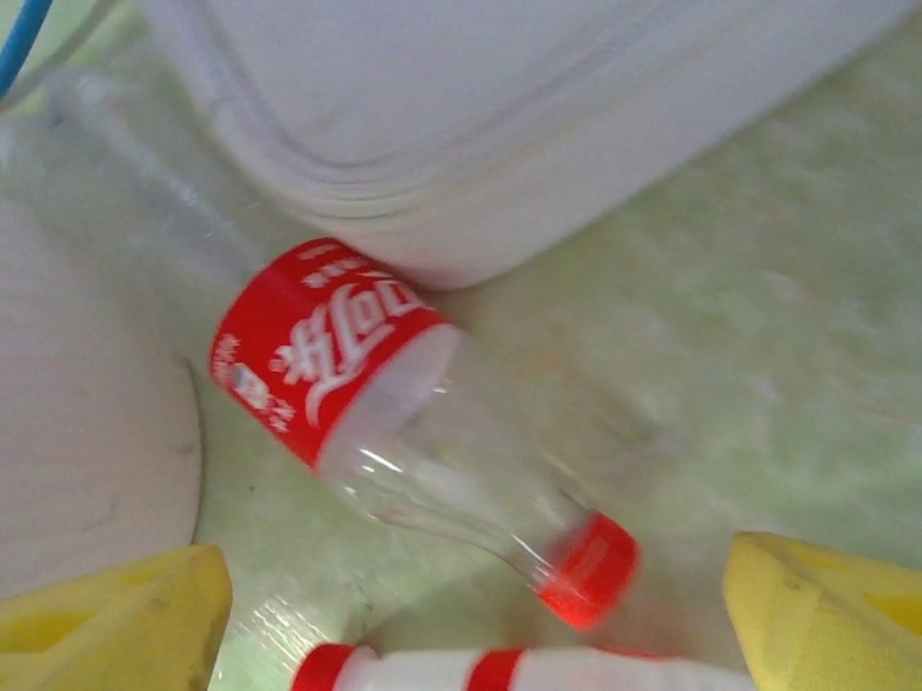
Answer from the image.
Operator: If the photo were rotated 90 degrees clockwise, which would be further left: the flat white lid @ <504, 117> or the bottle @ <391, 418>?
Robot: the bottle
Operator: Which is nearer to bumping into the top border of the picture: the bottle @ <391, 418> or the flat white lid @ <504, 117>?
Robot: the flat white lid
